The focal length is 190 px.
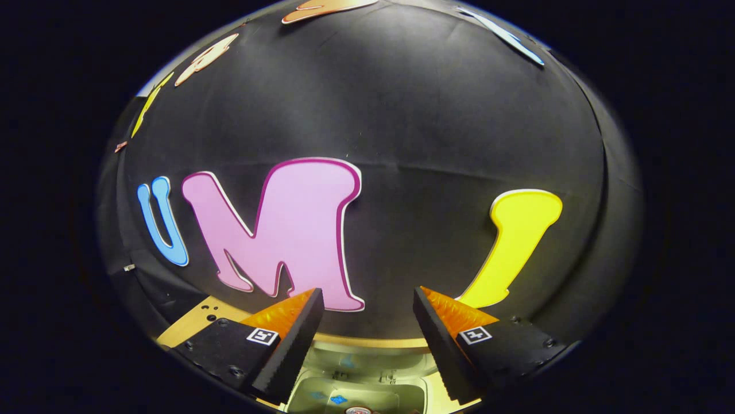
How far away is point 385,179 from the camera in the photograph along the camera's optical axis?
0.647 feet

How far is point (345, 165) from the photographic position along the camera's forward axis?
0.632 ft

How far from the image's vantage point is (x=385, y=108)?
0.547 feet

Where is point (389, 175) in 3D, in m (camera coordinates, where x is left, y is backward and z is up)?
(-0.024, -0.195, 0.046)

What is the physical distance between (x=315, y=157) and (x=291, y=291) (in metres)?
0.264

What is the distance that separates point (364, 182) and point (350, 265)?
5.22 inches

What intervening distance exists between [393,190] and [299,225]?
128 mm

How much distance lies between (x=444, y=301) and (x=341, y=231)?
0.498ft

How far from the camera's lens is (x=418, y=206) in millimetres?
206

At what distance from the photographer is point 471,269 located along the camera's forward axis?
237 millimetres

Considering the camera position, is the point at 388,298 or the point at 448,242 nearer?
the point at 448,242

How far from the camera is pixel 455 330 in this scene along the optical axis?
71 mm

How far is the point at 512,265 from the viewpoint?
0.228 m

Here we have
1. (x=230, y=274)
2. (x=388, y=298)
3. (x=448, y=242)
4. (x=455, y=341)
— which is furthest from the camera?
(x=230, y=274)

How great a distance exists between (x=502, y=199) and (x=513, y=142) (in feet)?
0.284

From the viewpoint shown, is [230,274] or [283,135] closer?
[283,135]

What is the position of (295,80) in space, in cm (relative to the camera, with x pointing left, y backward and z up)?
(8.8, -15.6, 18.4)

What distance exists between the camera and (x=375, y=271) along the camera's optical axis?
9.83 inches

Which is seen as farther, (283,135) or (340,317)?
(340,317)

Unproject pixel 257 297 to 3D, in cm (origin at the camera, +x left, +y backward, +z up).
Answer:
(25.4, -32.9, -22.2)

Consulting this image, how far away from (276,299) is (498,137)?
487 mm

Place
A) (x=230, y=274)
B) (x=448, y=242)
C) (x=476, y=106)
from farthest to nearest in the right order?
1. (x=230, y=274)
2. (x=448, y=242)
3. (x=476, y=106)

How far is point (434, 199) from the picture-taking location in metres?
0.201
